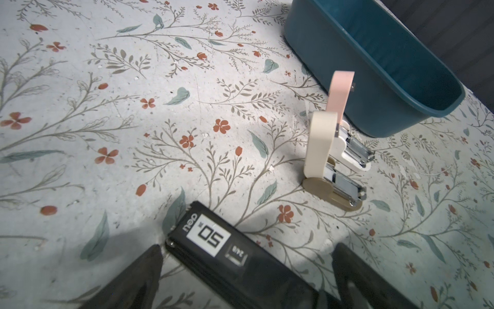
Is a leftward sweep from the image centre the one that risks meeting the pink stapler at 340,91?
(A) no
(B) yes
(A)
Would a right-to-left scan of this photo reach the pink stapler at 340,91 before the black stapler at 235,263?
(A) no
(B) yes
(B)
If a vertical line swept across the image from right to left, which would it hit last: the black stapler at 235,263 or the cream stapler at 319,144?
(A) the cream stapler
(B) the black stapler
(B)
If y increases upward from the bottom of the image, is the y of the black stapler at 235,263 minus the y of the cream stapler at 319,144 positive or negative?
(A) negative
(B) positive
(A)
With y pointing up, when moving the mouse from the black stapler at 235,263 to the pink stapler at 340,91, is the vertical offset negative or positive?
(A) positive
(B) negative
(A)
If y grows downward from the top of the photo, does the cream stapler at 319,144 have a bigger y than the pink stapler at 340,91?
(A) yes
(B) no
(A)
